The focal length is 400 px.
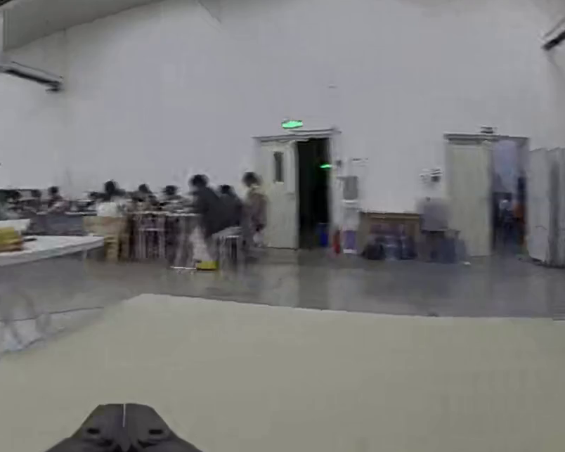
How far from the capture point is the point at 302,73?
7369 mm

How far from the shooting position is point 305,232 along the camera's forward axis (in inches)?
308.56

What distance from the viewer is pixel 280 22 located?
24.051 ft

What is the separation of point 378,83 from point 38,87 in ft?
25.24

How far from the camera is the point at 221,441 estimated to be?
593 mm

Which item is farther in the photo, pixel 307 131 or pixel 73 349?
pixel 307 131

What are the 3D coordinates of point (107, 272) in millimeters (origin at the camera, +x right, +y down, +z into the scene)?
(-2165, 593, 4647)

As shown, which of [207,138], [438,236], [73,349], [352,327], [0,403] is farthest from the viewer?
[207,138]

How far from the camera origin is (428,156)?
7.19 metres

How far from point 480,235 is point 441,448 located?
24.265 feet

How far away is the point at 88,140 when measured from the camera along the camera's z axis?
314.08 inches

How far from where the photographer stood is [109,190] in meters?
5.37

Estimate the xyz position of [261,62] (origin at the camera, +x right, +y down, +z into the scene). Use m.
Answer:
(-0.237, -3.135, 7.429)

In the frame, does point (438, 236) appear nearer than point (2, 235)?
No

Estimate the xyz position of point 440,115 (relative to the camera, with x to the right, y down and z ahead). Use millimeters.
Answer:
(3031, -1952, 7109)

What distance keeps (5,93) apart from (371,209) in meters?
9.12

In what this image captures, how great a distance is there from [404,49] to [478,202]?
301.8 cm

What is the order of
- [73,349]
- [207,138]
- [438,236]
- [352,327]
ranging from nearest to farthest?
[73,349]
[352,327]
[438,236]
[207,138]

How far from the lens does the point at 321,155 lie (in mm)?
7669

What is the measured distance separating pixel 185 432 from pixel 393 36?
25.988 ft

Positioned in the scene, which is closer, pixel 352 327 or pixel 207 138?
pixel 352 327

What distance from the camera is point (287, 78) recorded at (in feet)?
24.32

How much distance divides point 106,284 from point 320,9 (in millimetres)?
6433
